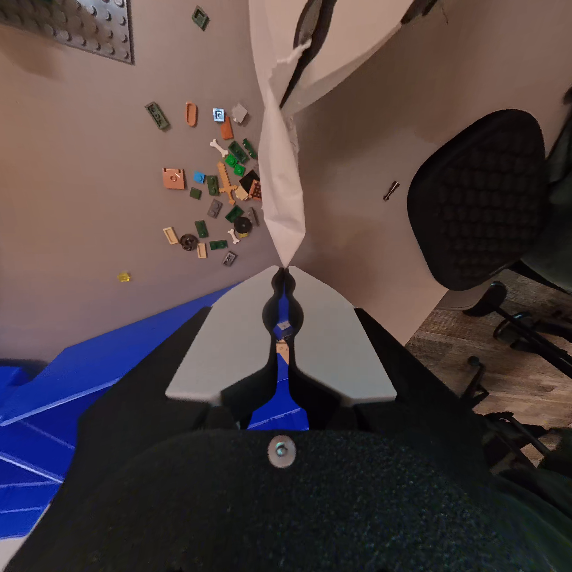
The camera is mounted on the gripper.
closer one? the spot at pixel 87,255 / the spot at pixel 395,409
spot at pixel 395,409
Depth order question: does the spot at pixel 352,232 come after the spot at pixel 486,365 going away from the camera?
No.
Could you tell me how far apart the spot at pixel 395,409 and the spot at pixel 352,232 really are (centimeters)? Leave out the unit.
22.0
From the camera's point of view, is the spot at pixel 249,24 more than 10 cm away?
Yes.
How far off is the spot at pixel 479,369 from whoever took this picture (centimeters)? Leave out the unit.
165.7
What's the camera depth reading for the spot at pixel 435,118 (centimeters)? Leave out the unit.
21.1
